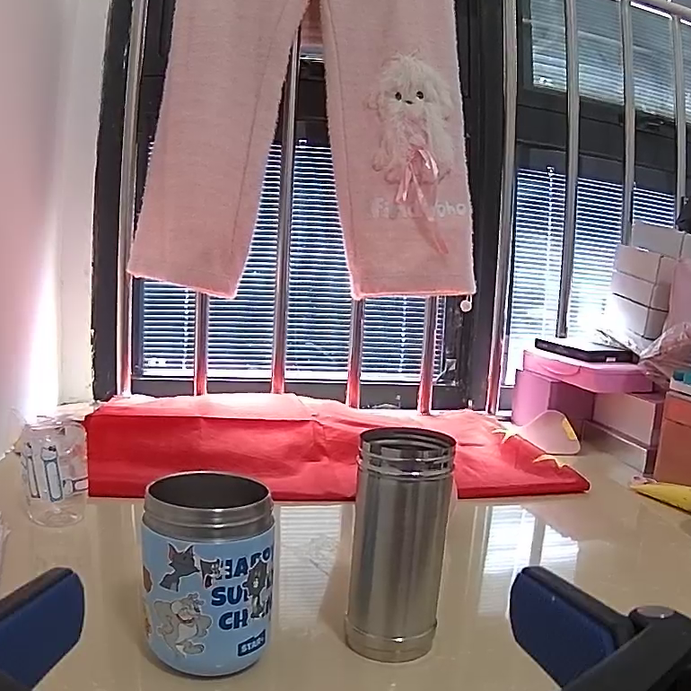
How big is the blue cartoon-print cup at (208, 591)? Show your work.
Real size ≈ 13.1 cm
Endpoints: (208, 471), (208, 677)
Size in the image = 677 − 471 = 206 px
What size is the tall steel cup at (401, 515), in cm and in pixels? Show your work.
Real size ≈ 15.5 cm
Endpoints: (390, 662), (409, 429)
Size in the image = √((409 − 390)² + (662 − 429)²) = 234 px
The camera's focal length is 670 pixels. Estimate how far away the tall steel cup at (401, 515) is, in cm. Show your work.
Distance from the camera = focal length × real size ÷ size in the image = 670 × 15.5 ÷ 234 = 44.4 cm
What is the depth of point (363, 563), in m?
0.417
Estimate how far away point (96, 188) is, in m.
1.099
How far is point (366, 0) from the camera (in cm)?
94.4
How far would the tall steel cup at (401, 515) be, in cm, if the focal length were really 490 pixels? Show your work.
Distance from the camera = focal length × real size ÷ size in the image = 490 × 15.5 ÷ 234 = 32.5 cm
